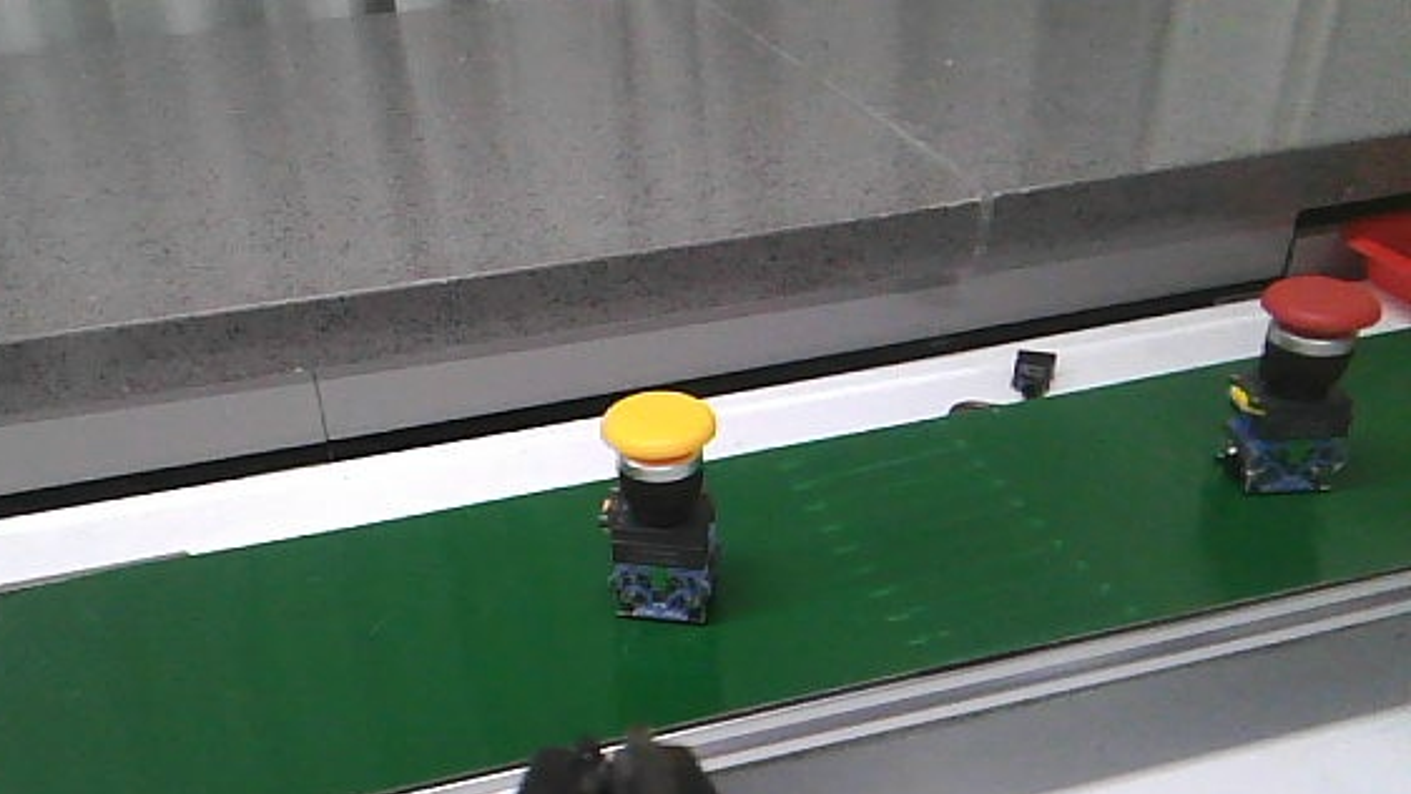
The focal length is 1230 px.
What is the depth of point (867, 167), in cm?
71.9
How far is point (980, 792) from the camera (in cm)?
45.2
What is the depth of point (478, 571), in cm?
46.3
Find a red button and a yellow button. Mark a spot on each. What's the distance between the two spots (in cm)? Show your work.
Red button: at (1314, 305), depth ~ 44.0 cm
Yellow button: at (654, 425), depth ~ 39.6 cm
Offset in the image plane ~ 24.0 cm
Depth offset = 44.0 - 39.6 = 4.4 cm
Straight-line distance = sqrt(offset in the image plane**2 + depth offset**2) = sqrt(24.0**2 + 4.4**2) = 24.4 cm
